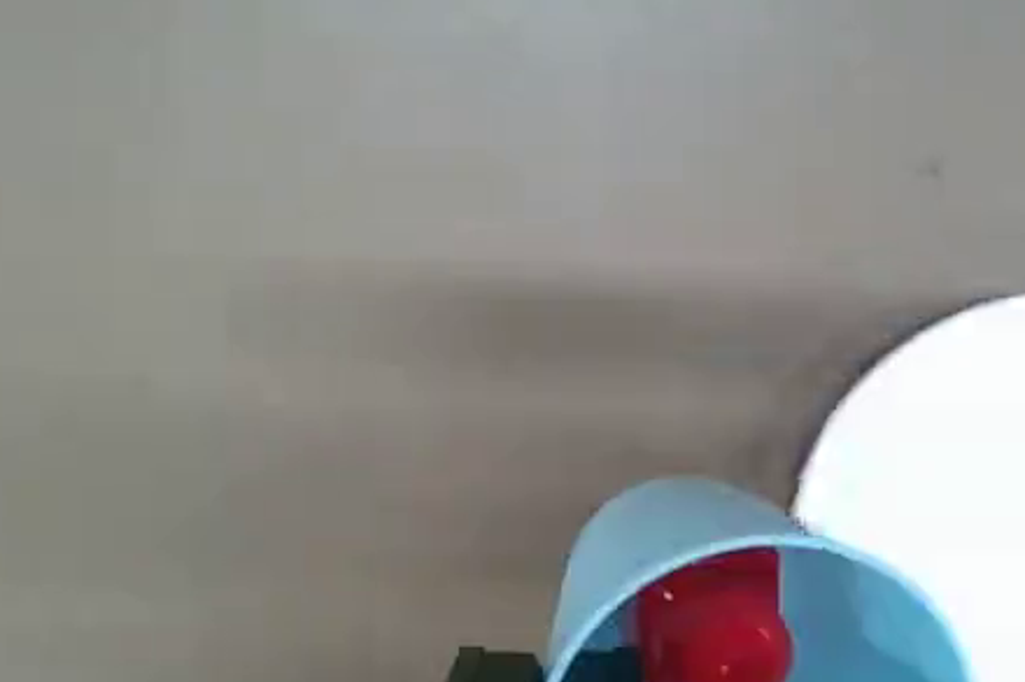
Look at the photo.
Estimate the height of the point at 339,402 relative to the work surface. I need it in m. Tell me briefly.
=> Its height is 0.00m.
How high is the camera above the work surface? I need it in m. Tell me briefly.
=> It's 0.33m up.
